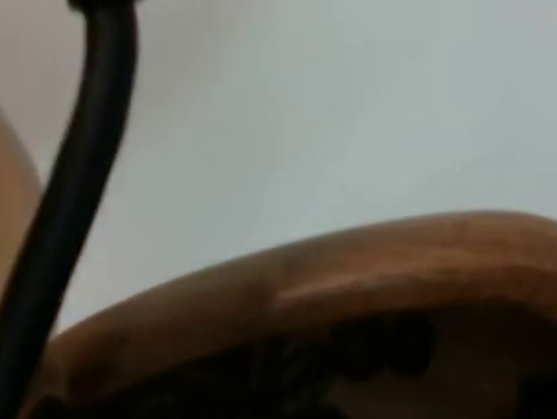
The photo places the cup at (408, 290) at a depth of 9 cm.
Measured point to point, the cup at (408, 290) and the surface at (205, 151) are 29 cm apart.
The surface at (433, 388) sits 11 cm from the camera.
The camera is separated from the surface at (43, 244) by 8 cm.
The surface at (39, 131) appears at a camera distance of 33 cm.
